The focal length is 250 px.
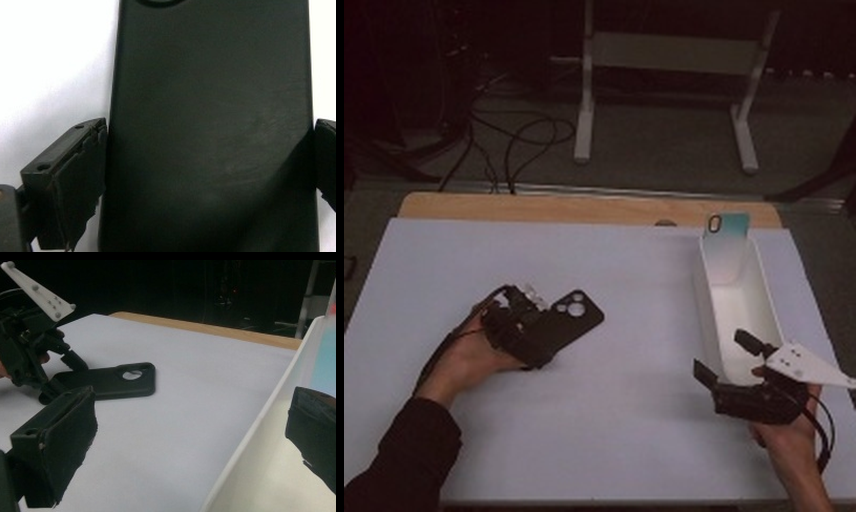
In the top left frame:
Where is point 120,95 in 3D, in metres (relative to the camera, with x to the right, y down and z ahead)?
(-0.018, -0.012, 0.101)

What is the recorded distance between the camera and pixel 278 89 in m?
0.094

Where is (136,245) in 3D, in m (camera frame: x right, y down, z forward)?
(-0.012, 0.044, 0.093)

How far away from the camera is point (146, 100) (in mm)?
98

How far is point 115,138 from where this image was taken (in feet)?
0.322

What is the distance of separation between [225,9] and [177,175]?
0.225ft

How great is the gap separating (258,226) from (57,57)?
12.1 centimetres

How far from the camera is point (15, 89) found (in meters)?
0.130

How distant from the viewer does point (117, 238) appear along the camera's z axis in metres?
0.095

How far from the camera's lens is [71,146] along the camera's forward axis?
76 millimetres

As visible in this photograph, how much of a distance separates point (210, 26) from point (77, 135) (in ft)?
0.214

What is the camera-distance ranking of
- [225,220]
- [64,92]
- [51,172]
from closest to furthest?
[51,172], [225,220], [64,92]

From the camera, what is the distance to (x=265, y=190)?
90 mm

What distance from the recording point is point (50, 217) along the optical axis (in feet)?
0.222

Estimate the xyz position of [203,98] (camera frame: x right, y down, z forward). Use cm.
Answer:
(1.4, -1.0, 9.5)

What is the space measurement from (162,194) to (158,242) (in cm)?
1.7

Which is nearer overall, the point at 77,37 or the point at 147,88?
the point at 147,88

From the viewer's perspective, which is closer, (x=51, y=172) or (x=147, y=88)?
(x=51, y=172)

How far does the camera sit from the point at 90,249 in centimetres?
12.3

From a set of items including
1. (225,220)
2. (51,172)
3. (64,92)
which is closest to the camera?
(51,172)

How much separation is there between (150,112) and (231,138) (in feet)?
0.104

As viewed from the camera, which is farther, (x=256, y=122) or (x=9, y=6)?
(x=9, y=6)

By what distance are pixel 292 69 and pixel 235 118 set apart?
1.21 inches
